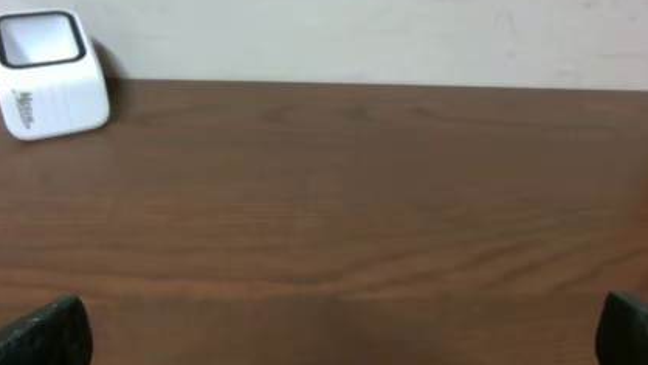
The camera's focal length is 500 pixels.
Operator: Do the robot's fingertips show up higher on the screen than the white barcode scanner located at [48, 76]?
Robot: no
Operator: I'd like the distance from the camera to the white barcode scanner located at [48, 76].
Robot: approximately 44.2cm
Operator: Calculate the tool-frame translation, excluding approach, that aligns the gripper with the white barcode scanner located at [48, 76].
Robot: 25.9cm left; 4.7cm down
